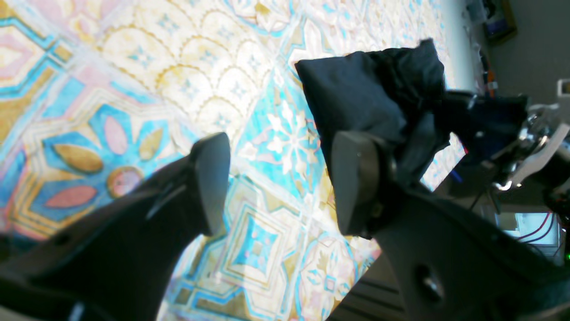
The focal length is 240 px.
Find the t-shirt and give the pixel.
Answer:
[356, 93]

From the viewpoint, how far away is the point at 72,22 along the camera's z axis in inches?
4.38

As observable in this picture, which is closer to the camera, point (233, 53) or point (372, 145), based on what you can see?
point (372, 145)

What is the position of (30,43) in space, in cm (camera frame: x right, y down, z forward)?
(-11.0, -5.1, 10.0)

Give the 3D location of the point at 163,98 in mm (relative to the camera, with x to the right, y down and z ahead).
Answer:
(-71, -37, 135)

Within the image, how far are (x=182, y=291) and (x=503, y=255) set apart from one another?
142 mm

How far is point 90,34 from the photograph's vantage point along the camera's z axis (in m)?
0.116

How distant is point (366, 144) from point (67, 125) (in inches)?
5.01

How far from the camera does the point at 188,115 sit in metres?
0.144

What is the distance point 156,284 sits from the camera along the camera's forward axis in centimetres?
7.5

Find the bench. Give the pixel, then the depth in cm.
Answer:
[147,80], 13.1 cm

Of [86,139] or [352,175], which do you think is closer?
[352,175]

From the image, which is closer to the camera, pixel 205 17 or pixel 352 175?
pixel 352 175

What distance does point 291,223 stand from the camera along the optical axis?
19.2 cm

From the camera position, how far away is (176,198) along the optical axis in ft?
0.252

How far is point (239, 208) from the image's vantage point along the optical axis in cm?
16.3

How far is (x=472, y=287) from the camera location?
0.181 ft
